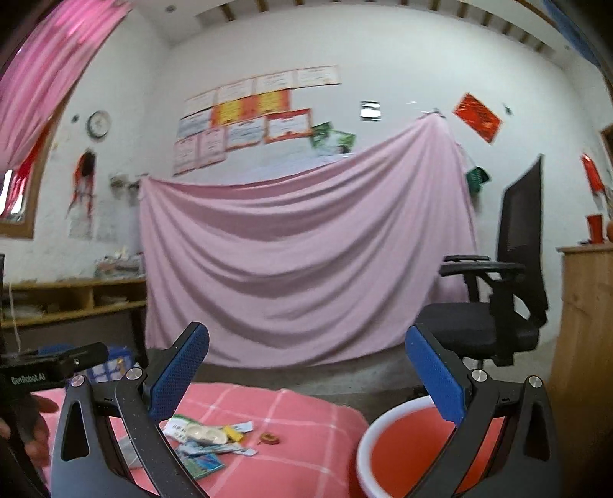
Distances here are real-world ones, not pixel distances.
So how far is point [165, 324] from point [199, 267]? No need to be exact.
~39 cm
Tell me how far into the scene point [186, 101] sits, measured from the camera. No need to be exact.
~133 cm
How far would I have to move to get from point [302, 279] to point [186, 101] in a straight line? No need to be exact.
~157 cm
